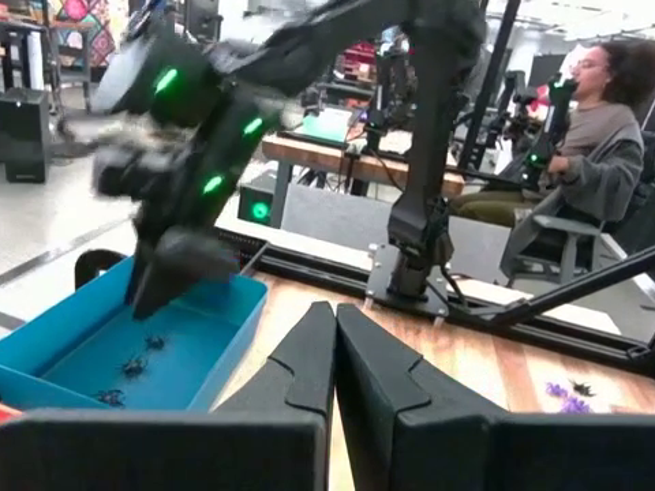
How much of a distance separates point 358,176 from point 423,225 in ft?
3.582

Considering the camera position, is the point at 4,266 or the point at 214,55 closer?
the point at 214,55

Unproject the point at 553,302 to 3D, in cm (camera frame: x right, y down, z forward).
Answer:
(31.6, 8.0, 64.0)

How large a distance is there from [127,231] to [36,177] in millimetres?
1050

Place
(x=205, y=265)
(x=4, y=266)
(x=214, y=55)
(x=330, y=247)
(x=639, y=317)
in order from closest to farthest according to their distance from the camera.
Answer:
(x=205, y=265) → (x=214, y=55) → (x=330, y=247) → (x=4, y=266) → (x=639, y=317)

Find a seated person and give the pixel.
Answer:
(588, 152)

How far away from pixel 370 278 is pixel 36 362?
471 millimetres

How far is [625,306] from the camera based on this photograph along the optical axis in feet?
9.402

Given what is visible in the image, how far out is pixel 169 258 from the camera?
0.295m

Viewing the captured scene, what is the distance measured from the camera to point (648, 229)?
3.074 m

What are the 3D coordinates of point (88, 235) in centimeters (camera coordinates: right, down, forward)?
(-141.1, -6.0, 250.0)

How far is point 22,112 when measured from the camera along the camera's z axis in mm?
2885

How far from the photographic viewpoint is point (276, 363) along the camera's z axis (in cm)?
7.1

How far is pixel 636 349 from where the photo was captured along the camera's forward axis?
65.6cm

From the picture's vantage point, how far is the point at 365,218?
5.249 ft

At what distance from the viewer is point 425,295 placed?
2.277 ft

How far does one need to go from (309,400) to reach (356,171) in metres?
1.659

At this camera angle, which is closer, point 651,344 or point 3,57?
point 651,344
